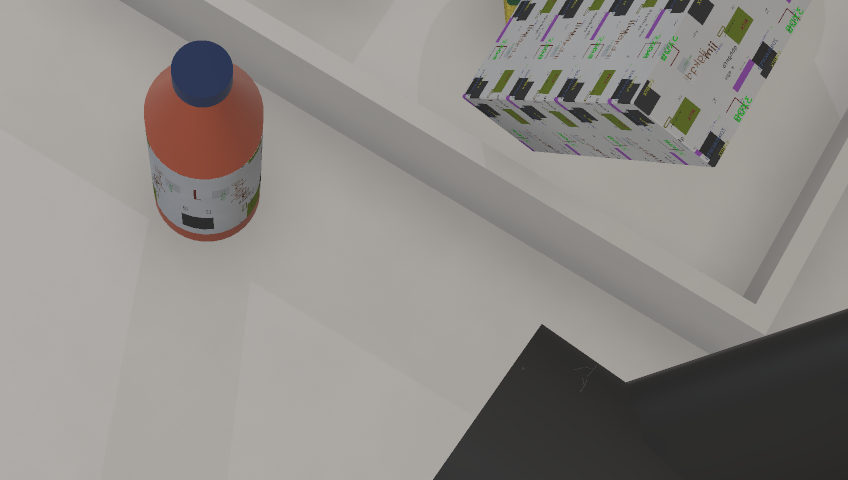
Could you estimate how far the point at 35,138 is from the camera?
103.6 cm

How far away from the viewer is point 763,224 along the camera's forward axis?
1064 mm

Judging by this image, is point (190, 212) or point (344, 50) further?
point (344, 50)

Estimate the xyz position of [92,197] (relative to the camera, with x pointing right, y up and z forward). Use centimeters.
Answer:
(-19.3, 2.5, 102.9)

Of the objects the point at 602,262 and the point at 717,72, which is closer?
the point at 717,72

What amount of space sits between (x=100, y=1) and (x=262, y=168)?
0.469 feet

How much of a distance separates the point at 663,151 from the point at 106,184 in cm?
34.0

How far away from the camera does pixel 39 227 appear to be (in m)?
1.021

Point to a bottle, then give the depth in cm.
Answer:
[205, 143], 89.0 cm

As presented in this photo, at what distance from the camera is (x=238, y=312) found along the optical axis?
3.341ft

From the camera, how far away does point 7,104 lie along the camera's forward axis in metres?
1.040

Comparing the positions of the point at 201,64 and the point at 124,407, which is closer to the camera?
the point at 201,64

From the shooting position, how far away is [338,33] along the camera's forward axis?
107.1 centimetres

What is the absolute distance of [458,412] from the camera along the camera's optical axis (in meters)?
1.015

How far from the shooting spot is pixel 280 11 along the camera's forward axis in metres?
1.071

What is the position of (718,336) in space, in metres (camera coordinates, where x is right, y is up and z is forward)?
(0.168, -0.055, 1.008)

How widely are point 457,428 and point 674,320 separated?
0.140 metres

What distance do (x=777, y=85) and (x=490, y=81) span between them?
21.2 cm
